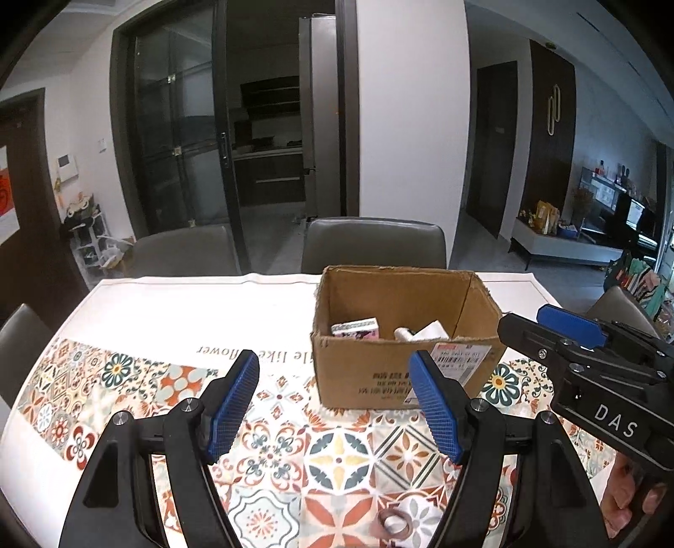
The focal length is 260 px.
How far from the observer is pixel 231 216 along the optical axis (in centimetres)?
146.5

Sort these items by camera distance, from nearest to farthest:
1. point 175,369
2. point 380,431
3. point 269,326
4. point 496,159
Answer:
point 380,431, point 175,369, point 269,326, point 496,159

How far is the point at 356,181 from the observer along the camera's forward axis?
1.253 m

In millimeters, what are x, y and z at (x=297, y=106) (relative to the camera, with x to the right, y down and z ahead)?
(-466, -2289, 2689)

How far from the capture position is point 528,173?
1.743 m

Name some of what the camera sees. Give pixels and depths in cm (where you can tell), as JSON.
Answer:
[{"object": "open cardboard box", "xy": [380, 374], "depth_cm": 27.9}, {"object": "pink tissue packet", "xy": [356, 329], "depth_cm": 38.1}, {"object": "patterned tablecloth", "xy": [346, 459], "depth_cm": 27.7}, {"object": "brown hair tie", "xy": [393, 525]}]

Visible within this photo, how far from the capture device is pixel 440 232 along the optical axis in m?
0.609

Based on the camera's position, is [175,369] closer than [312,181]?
Yes

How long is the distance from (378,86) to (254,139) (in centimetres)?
266.3

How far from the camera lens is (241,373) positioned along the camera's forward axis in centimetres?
9.8

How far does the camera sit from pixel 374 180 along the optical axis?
1246mm

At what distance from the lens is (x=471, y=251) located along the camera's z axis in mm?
2226

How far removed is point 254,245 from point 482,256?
2164 millimetres

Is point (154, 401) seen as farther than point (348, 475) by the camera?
Yes

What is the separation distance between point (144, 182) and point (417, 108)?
173.5 cm

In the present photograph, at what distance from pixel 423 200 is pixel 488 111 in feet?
7.505

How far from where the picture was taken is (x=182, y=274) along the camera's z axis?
2.143 feet

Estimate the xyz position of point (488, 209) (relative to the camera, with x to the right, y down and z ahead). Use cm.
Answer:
(185.3, -92.4, 260.5)
